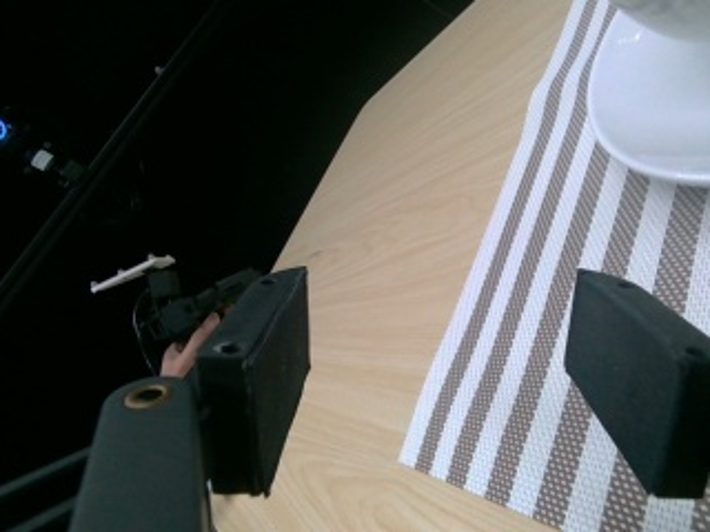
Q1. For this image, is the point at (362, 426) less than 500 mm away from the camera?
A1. yes

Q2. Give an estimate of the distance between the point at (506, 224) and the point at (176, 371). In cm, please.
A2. 39.9 cm

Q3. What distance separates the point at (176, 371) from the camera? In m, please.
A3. 0.514 m

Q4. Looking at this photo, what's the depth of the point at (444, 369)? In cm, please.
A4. 22.2 cm

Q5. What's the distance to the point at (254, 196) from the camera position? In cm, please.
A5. 134.0 cm

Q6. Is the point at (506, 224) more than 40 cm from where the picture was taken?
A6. no

